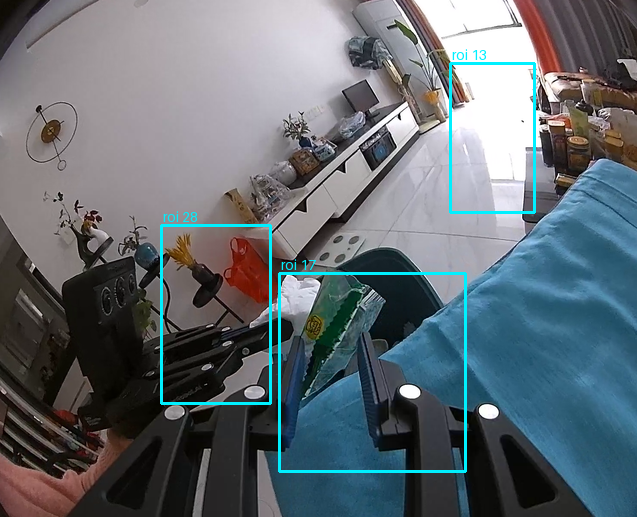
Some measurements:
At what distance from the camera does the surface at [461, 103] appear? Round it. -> Around 8 feet
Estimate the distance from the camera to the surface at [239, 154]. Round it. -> Around 5 feet
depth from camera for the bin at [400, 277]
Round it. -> Around 1 foot
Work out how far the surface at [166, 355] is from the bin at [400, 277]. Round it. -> Around 1 foot
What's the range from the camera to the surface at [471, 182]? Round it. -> Around 5 feet
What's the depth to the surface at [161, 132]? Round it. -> Around 4 feet
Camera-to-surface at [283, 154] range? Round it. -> Around 6 feet
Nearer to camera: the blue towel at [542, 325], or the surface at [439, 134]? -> The blue towel at [542, 325]
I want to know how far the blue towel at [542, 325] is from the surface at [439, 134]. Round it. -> Around 9 feet
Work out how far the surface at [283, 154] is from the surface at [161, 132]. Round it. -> Around 3 feet
